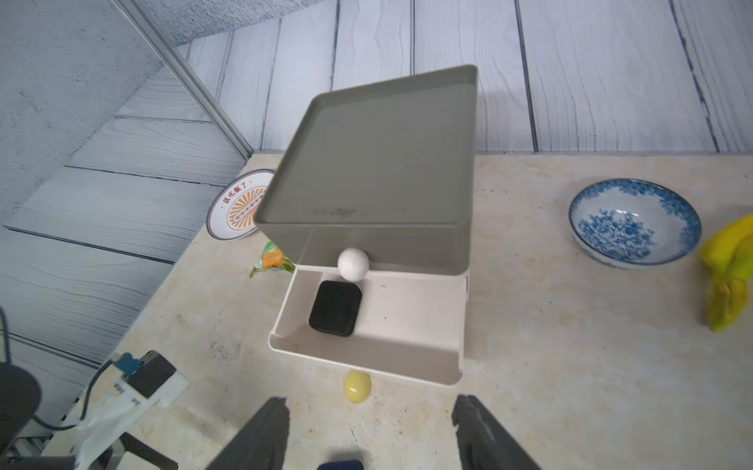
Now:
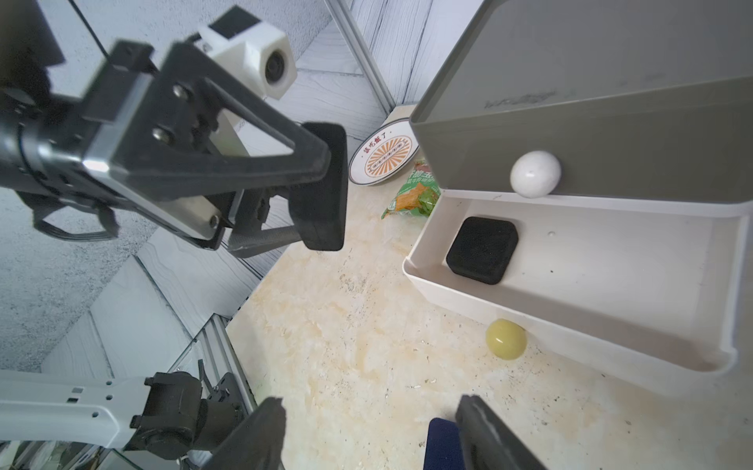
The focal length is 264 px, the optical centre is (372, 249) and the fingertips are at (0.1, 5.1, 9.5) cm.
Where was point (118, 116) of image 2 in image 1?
out of view
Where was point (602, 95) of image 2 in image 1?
[378, 221]
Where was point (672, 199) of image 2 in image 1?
[431, 272]
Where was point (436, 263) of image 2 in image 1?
[302, 325]
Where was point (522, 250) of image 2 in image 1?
[366, 303]
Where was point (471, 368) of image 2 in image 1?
[346, 404]
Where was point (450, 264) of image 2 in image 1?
[312, 326]
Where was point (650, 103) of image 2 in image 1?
[401, 229]
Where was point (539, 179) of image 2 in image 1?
[355, 270]
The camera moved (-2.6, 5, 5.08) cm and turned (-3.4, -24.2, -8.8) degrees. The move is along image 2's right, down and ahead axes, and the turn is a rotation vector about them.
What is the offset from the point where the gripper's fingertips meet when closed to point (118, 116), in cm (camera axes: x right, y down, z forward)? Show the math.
Same point in image 1: out of view, so can't triangulate
Estimated depth ≈ 10.4 cm
Right of the camera ≈ -10.0 cm
Down from the camera ≈ -5.0 cm
From the fingertips = (right, down, depth) - fingertips = (-10.0, -5.0, 10.4) - (0.1, 5.1, 9.5) = (-10.1, -10.1, 0.9) cm
Would the fingertips close on that exact spot? no
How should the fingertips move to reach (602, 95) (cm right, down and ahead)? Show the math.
Same point in image 1: (378, 221)
Lens distortion: small
Without the rotation = (378, 221) rotated by (3.4, 24.2, 8.8) degrees = (504, 212)
Disparity in y = 212 - 95 = 117 px
Pixels from centre = 212 - 249 = -37 px
Depth = (focal length · move down - pixels from centre · move ahead) / disparity = (264 · 5 - (-37) · 5.08) / 117 = (1320 - (-187.96)) / 117 = 1507.96 / 117 = 12.9 cm
Right of the camera ≈ 11.3 cm
Down from the camera ≈ -7.1 cm
From the fingertips = (right, down, depth) - fingertips = (11.3, -7.1, 12.9) - (0.1, 5.1, 9.5) = (11.2, -12.2, 3.4) cm
Would the fingertips close on that exact spot? no
